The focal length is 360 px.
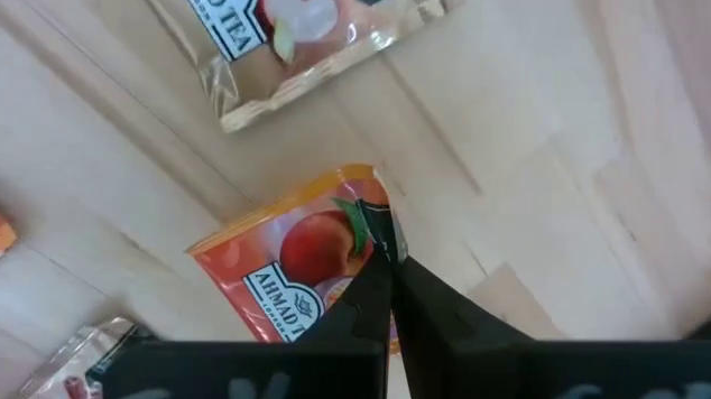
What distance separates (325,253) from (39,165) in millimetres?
83

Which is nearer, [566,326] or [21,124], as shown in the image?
[21,124]

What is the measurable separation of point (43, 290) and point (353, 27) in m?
0.123

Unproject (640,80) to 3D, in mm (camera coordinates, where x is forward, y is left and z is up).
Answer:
(125, -99, 41)

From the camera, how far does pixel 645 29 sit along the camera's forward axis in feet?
0.392

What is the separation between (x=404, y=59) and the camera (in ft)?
0.353

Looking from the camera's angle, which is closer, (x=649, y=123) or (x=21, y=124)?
(x=21, y=124)

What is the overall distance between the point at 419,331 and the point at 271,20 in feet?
0.279

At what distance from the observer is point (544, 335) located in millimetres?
159

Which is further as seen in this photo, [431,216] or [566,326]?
[566,326]

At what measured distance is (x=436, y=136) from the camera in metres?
0.118

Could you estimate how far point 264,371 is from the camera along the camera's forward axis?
0.119 feet

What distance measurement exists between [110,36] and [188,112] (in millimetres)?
26

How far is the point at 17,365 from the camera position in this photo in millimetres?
118

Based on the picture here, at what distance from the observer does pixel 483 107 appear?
0.118 metres

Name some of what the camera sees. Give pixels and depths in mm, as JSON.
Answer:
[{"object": "orange tea sachet", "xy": [289, 262], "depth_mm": 103}, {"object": "beige sachet", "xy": [282, 49], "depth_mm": 99}]

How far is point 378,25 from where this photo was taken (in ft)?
0.333

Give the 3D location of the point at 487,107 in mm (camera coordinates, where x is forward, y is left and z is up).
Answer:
(118, -43, 30)
